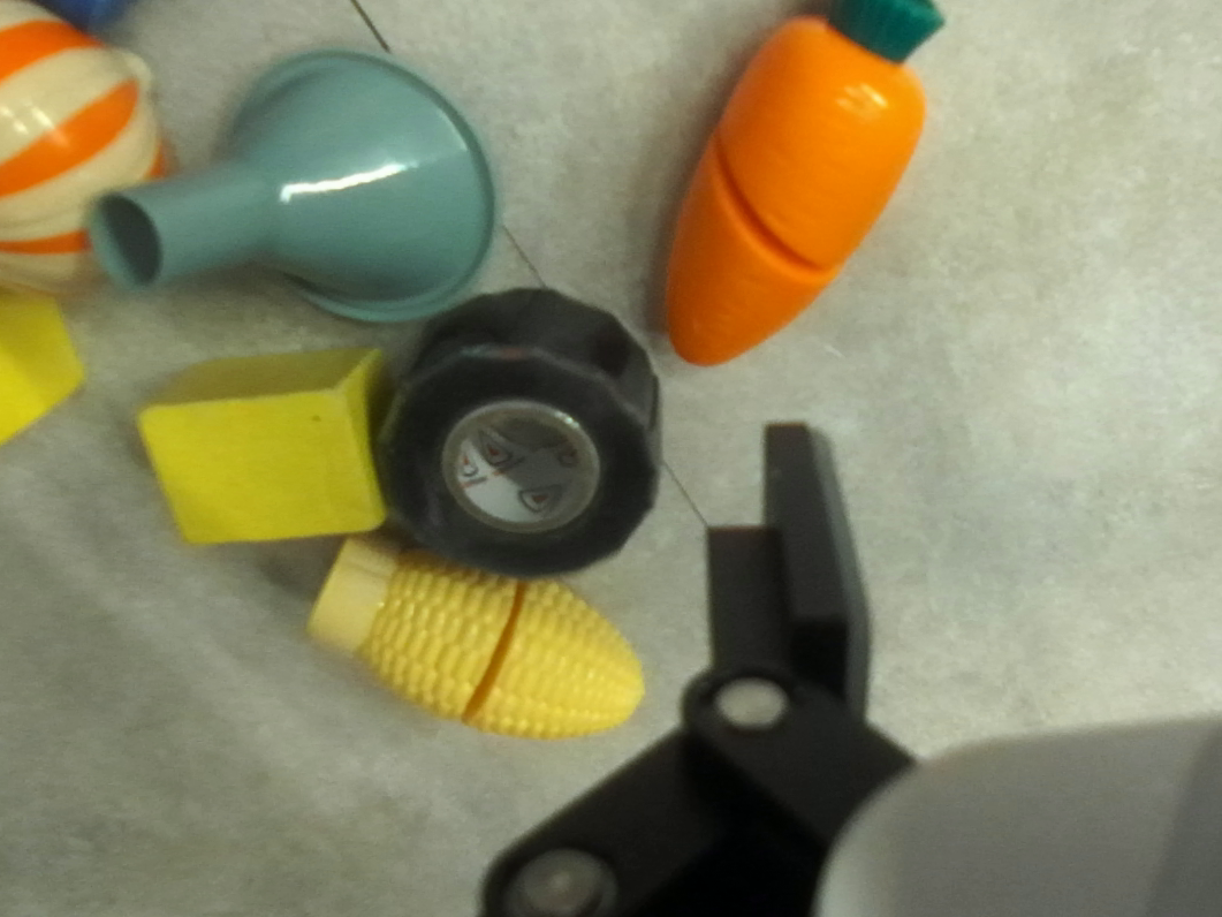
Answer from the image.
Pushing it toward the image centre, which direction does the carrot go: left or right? Left.
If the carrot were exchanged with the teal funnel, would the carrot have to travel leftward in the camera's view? Yes.
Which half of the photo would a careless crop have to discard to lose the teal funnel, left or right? Left.
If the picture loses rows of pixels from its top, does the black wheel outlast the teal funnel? Yes.
